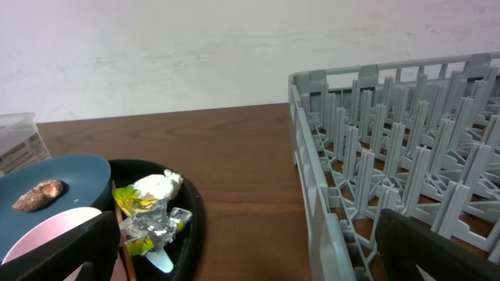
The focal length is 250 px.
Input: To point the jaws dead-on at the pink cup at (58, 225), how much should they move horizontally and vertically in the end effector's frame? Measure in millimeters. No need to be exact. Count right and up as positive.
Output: (-171, -93)
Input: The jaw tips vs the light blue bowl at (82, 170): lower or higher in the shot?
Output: lower
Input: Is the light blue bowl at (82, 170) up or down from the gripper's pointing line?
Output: down
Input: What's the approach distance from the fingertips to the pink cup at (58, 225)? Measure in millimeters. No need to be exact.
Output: 100
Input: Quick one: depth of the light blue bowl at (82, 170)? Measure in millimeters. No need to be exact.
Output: 403
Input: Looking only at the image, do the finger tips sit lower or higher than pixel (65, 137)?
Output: lower
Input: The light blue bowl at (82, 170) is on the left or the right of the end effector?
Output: left
